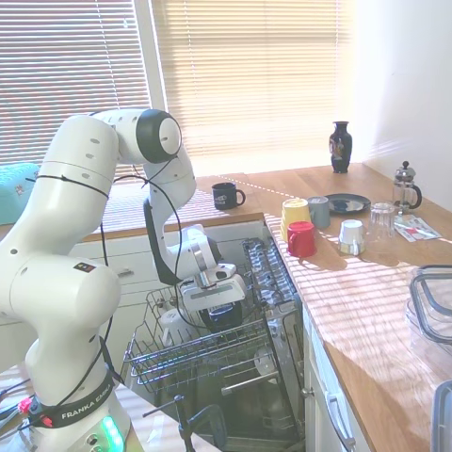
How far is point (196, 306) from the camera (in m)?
1.131
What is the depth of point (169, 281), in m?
0.968
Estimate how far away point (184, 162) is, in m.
0.842
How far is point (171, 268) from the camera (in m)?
0.960
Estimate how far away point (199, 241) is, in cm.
99.4
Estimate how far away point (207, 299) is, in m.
1.119
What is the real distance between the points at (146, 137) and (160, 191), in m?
0.196
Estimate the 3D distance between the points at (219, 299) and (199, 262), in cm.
18.6
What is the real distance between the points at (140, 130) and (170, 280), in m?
0.437
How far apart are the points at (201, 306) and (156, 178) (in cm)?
46.7
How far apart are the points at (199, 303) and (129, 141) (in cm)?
59.5
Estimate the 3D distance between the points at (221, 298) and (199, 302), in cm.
7.6
